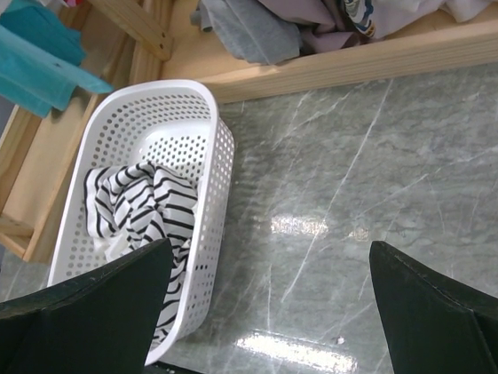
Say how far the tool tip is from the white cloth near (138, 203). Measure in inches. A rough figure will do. about 14 in
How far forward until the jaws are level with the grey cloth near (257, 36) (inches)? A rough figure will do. about 12 in
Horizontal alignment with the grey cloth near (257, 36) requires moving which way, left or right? left
